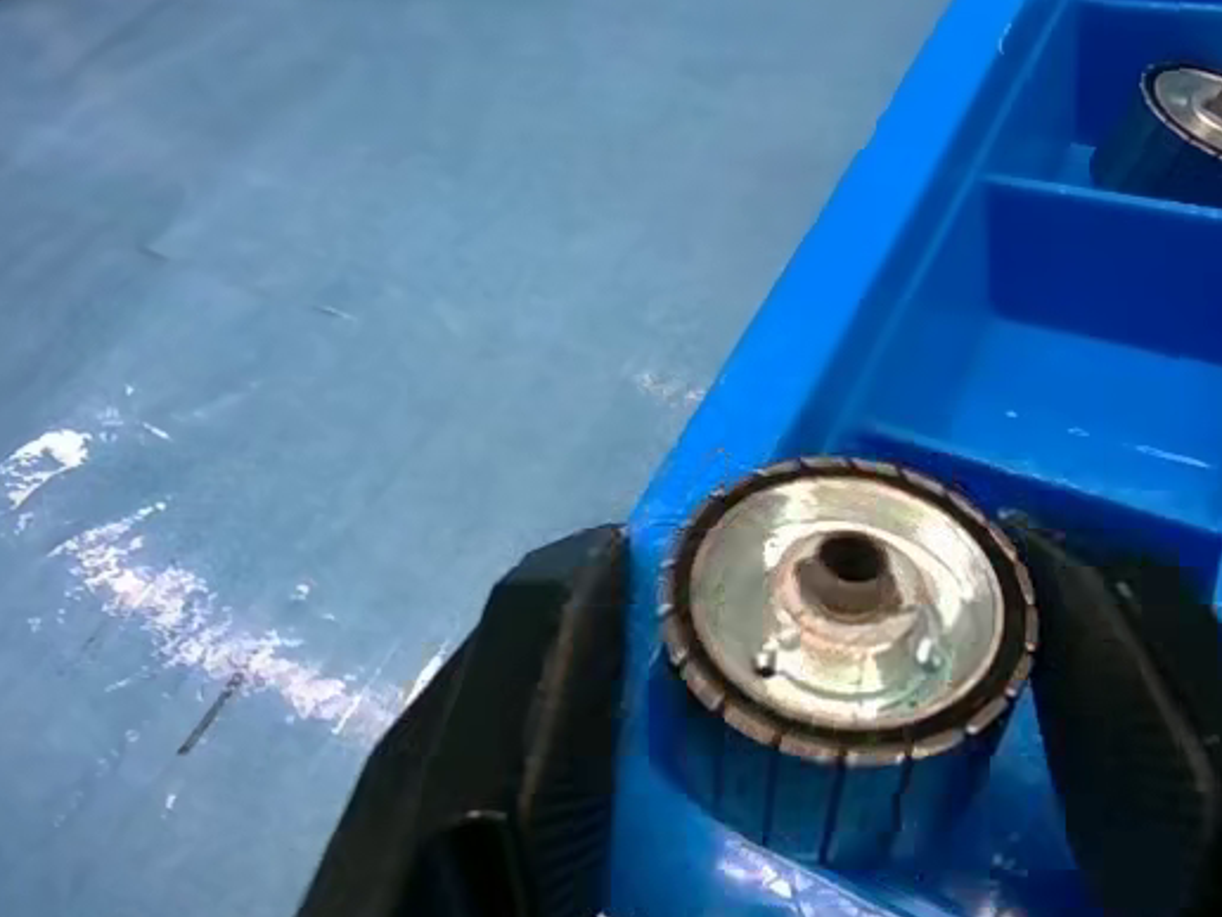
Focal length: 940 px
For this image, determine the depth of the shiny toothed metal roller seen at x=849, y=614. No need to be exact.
Somewhere near 9 cm.
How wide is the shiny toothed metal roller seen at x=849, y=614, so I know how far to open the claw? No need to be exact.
I'd put it at 3 cm.
